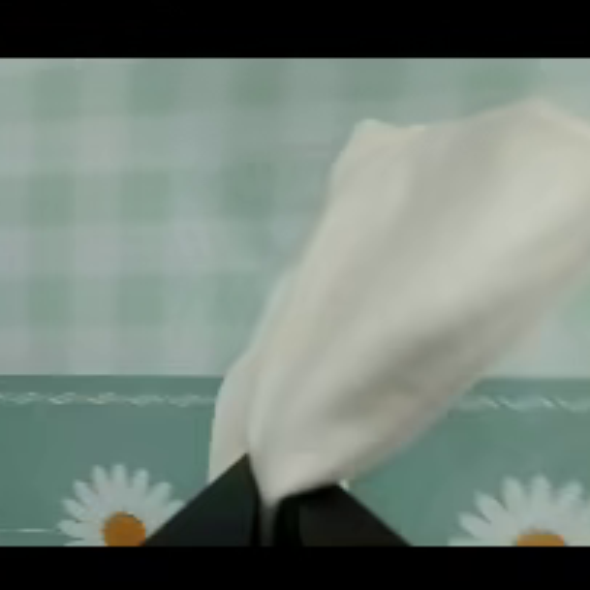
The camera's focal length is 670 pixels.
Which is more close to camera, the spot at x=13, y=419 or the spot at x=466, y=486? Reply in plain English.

Of the spot at x=13, y=419 and the spot at x=466, y=486, the lower depth value goes to the spot at x=466, y=486.

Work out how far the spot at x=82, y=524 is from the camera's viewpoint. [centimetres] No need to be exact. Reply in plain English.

The depth of the spot at x=82, y=524 is 54 cm.

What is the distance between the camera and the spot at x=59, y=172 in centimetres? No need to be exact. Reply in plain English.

The distance from the camera to the spot at x=59, y=172 is 51 cm.

